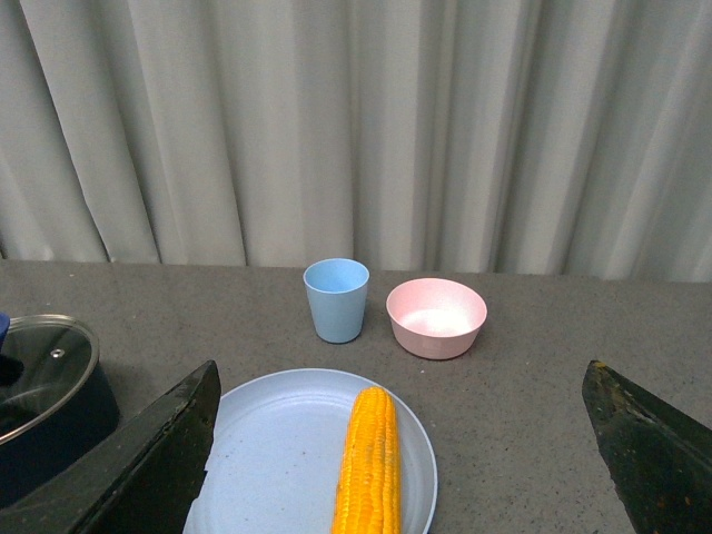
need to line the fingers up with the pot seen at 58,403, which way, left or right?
left

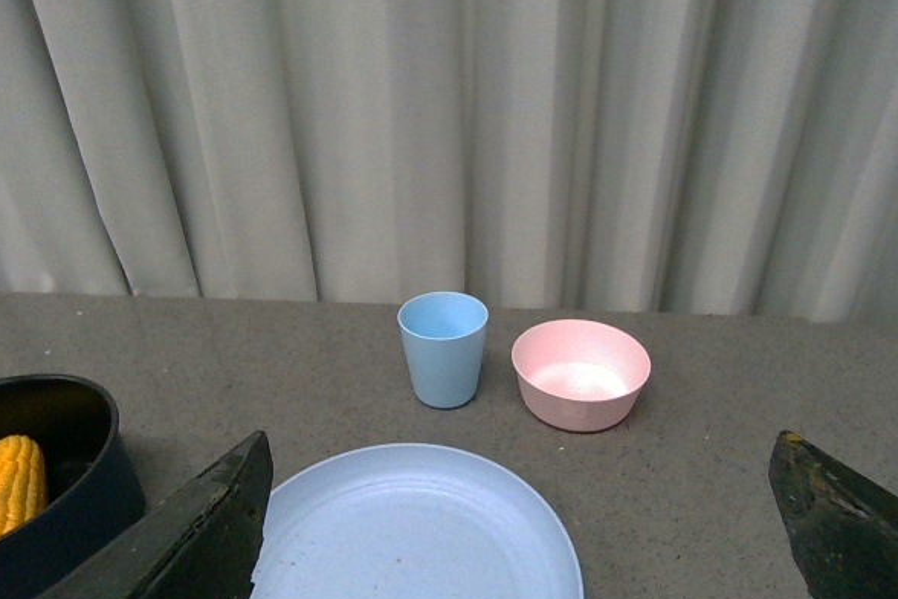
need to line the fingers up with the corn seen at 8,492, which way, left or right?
left

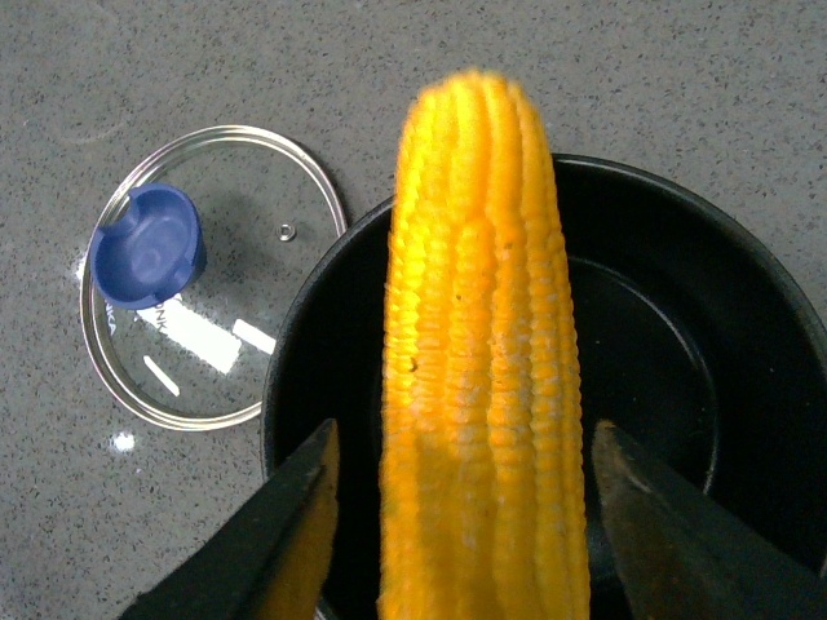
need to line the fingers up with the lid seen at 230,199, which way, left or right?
left

